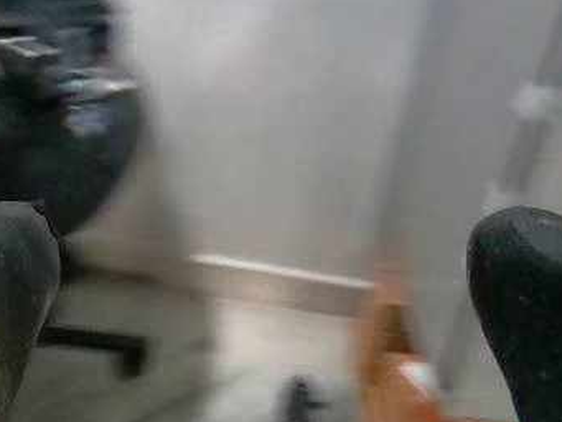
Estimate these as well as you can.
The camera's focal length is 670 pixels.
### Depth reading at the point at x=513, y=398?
93 millimetres

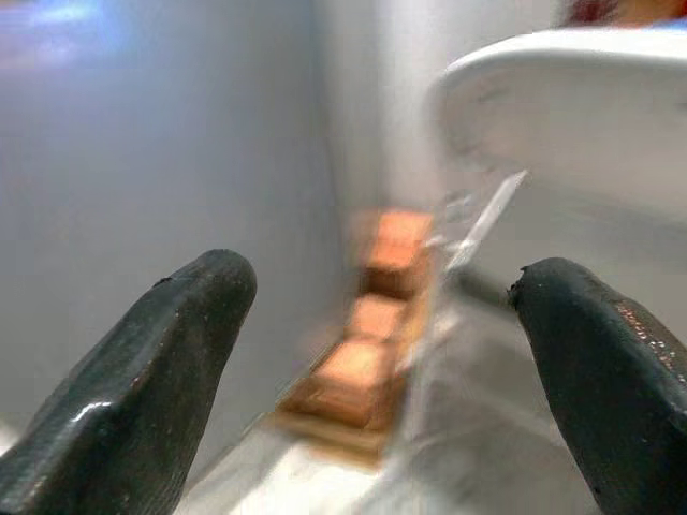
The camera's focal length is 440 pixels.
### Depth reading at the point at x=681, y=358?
62 millimetres

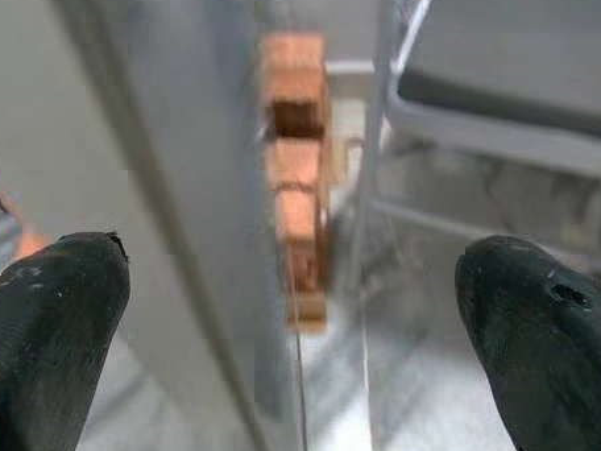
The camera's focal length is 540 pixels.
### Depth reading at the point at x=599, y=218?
937 millimetres

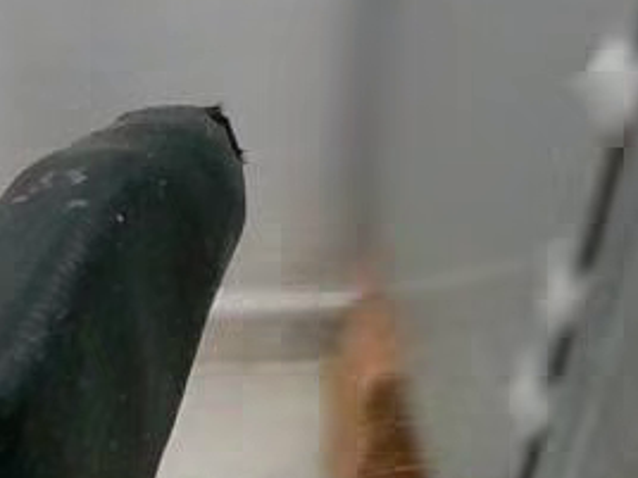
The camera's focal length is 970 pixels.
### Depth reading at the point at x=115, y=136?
91 millimetres

